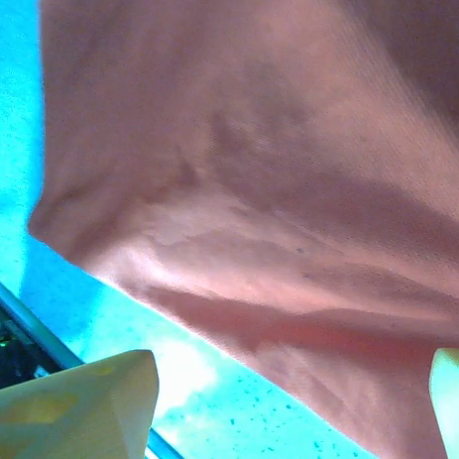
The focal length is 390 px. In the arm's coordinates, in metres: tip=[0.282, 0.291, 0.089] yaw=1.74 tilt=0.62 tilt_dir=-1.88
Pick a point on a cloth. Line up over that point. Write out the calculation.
Cloth: pixel (342, 176)
Where the gripper would land: (394, 279)
Gap right in the picture ≈ -0.023 m
Gap up in the picture ≈ 0.040 m
Picture right, in the arm's axes = (cos(yaw), sin(yaw)) = (cos(1.74), sin(1.74)) = (-0.168, 0.986)
Picture up, in the arm's axes = (-sin(yaw), cos(yaw)) = (-0.986, -0.168)
Move = gap right * picture right + gap up * picture up = -0.023 * (-0.168, 0.986) + 0.040 * (-0.986, -0.168) = (-0.036, -0.029) m
Target = tip + move = (0.282, 0.291) + (-0.036, -0.029) = (0.246, 0.262) m
Length of the move = sqrt((-0.036)^2 + (-0.029)^2) = 0.046 m
Lined up to begin with (within 0.02 m)? 0.046 >= 0.02, so no
